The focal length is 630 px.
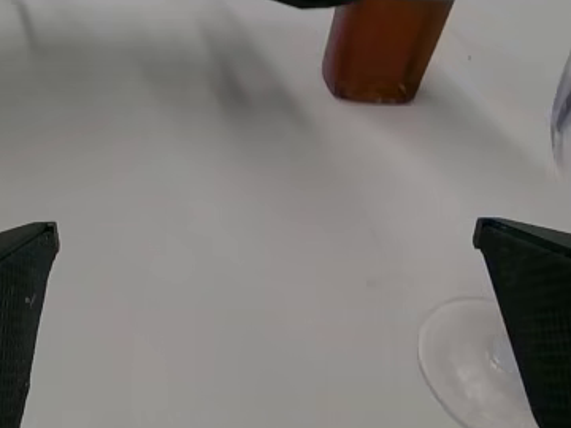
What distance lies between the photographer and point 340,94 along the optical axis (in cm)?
36.5

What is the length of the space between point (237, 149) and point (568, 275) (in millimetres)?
241

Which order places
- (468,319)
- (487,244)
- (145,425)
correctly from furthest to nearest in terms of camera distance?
(468,319)
(145,425)
(487,244)

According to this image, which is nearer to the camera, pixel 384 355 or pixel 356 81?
pixel 384 355

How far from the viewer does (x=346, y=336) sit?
0.800ft

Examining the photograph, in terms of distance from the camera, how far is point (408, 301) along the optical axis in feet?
0.86

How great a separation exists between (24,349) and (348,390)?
6.34 inches

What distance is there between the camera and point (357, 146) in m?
0.34

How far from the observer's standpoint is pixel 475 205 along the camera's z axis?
12.52 inches

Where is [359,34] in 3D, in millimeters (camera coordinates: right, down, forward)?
(39, -96, 338)

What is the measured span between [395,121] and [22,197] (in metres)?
0.21

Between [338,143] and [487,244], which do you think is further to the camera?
[338,143]

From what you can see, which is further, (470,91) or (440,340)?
(470,91)

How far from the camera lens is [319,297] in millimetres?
255

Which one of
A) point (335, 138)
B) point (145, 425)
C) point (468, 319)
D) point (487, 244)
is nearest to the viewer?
point (487, 244)

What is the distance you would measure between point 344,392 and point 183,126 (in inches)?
6.28

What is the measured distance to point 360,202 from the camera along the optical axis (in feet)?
1.00

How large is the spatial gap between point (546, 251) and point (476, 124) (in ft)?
0.98

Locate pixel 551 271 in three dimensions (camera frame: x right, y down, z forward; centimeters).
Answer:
(3.5, 0.8, 8.8)

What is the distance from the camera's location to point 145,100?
32.9cm

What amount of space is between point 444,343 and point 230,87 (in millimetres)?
183

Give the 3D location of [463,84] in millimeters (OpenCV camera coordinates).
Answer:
(111, -81, 407)

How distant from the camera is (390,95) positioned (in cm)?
37.0
